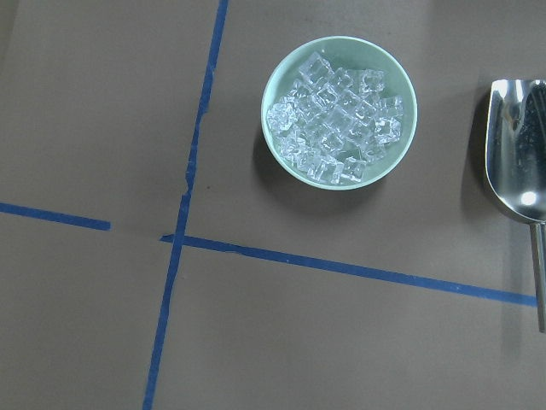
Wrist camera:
point (434, 69) camera range (centimeters) = 39.9
point (44, 107) camera range (centimeters) = 41.2
point (386, 289) camera range (centimeters) = 39.3
point (248, 327) camera range (centimeters) = 39.6
